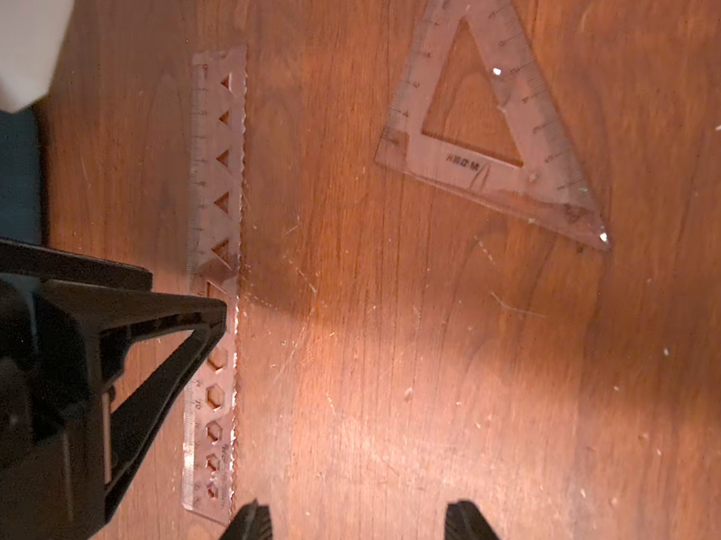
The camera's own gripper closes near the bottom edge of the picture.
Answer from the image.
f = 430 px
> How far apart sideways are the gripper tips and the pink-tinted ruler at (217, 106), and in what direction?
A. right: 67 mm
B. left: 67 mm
B
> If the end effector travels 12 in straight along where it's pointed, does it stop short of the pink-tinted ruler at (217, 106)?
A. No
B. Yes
A
